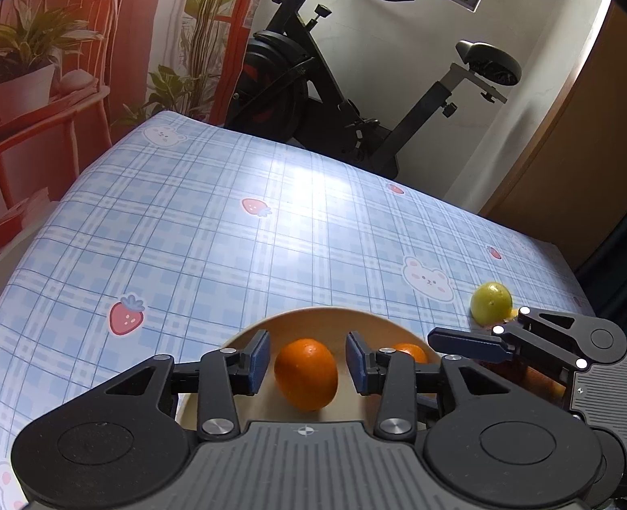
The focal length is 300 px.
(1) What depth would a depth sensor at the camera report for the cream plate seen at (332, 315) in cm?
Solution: It's 19.6 centimetres away.
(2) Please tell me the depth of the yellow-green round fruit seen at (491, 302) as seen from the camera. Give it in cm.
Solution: Roughly 25.9 centimetres from the viewpoint.
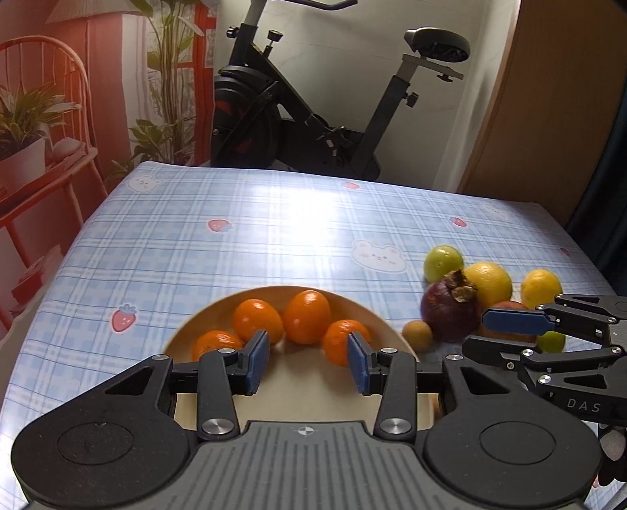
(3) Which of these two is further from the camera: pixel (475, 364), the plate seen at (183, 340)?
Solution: The plate seen at (183, 340) is farther.
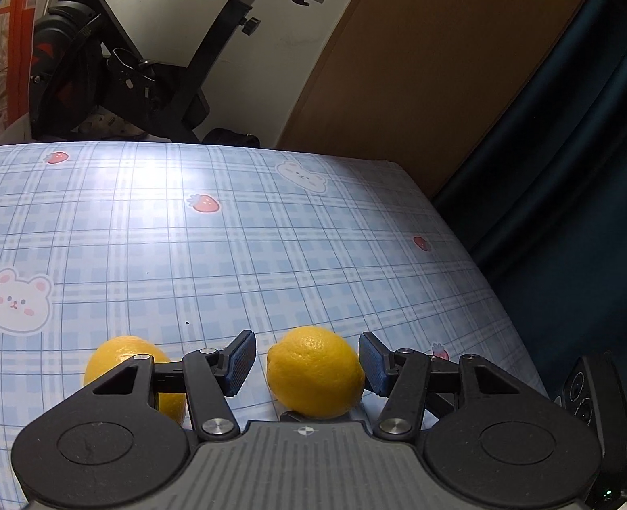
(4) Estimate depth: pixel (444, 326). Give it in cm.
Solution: Around 29.8 centimetres.
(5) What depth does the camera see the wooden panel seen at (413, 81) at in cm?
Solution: Approximately 40.6 centimetres.
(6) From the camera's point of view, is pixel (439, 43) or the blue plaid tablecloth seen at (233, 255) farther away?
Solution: The farther one is pixel (439, 43).
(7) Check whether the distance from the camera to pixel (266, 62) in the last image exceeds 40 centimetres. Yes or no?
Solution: yes
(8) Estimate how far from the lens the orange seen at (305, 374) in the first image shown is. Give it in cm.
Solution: Around 13.5 centimetres.
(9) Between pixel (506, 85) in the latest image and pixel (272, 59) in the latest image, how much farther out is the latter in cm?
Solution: By about 51.8 centimetres.
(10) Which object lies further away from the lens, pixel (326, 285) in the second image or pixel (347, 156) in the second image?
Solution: It's pixel (347, 156) in the second image.
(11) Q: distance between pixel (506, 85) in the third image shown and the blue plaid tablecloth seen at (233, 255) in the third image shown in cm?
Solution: Best guess: 51.2 centimetres.
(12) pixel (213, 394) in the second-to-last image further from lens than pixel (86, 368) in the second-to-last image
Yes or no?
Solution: no
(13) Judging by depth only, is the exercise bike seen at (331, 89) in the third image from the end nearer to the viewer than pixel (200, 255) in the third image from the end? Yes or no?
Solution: no
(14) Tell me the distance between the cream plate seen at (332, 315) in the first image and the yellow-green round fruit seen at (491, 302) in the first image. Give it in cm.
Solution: They're about 17.5 centimetres apart.
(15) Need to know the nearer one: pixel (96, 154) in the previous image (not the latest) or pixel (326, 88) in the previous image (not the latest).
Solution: Pretty sure it's pixel (96, 154) in the previous image (not the latest).
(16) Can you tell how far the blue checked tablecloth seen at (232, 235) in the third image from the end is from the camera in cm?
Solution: Depth: 25.0 centimetres.
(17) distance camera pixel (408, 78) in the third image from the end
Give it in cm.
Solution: It's about 102.5 centimetres away.
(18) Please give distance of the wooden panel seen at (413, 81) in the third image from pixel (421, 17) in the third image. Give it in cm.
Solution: Looks like 11.3 centimetres.
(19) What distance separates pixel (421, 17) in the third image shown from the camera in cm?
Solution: Around 32.4 centimetres.
